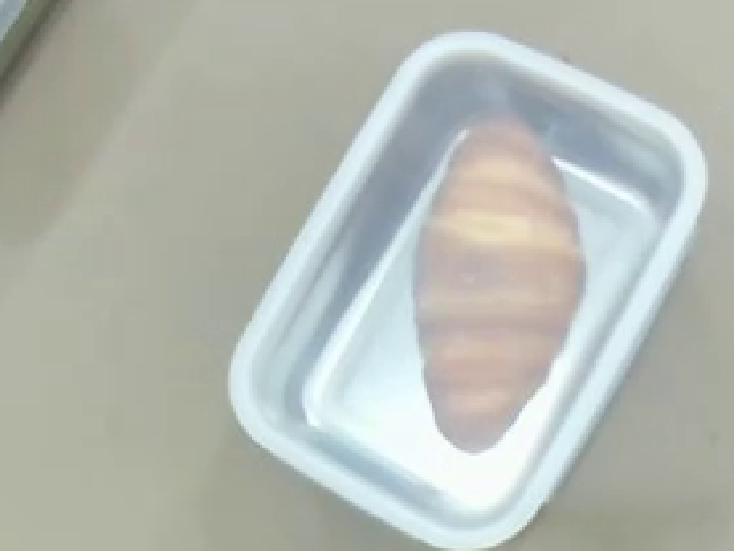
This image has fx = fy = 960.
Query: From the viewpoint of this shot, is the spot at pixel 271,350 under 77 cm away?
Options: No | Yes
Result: Yes
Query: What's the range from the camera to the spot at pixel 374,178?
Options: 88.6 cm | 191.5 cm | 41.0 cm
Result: 41.0 cm
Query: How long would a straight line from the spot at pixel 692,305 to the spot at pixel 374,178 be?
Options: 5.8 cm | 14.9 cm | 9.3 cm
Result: 14.9 cm
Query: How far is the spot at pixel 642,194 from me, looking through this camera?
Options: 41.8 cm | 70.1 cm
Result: 41.8 cm
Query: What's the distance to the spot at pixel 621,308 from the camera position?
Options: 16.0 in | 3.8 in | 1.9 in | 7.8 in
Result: 16.0 in
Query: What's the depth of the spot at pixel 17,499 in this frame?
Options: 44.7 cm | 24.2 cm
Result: 44.7 cm
